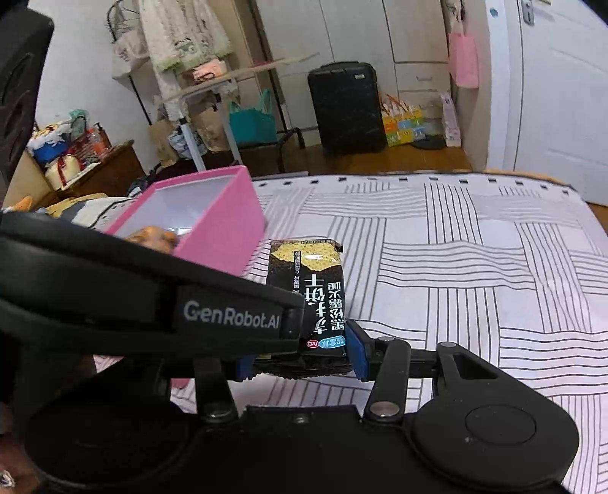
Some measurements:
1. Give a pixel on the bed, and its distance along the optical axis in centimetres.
(475, 266), 28 cm
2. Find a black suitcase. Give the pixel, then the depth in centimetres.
(343, 106), 133 cm
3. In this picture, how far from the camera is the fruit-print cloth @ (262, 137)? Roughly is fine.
I don't see the fruit-print cloth anywhere in the frame.
